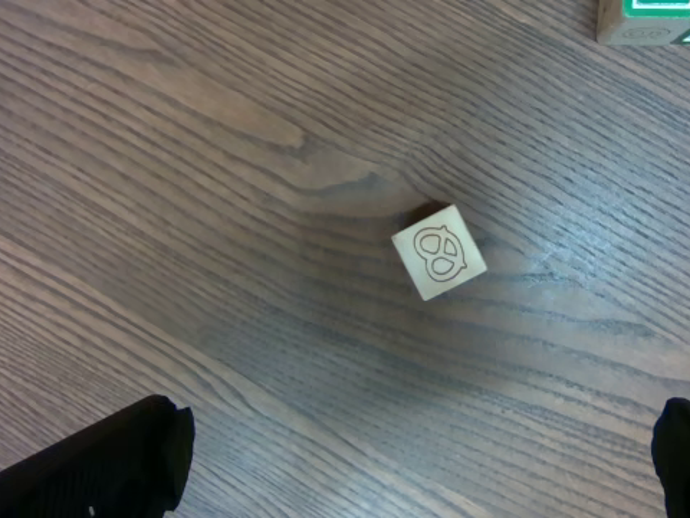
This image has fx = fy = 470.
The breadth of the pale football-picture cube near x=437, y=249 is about 1.1 in.
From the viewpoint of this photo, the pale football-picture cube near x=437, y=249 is 7.5 in away.
